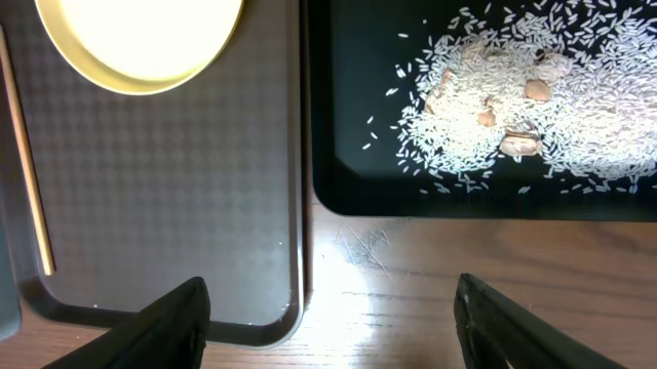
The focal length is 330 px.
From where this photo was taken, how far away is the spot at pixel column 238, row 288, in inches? 11.9 inches
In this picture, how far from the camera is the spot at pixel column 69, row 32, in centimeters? 28.7 centimeters
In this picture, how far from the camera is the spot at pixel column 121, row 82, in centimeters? 28.3 centimeters
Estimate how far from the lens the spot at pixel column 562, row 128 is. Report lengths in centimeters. 23.3 centimeters
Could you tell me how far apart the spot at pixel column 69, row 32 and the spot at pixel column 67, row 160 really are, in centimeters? 11.5 centimeters
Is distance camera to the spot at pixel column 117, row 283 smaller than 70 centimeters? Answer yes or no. Yes
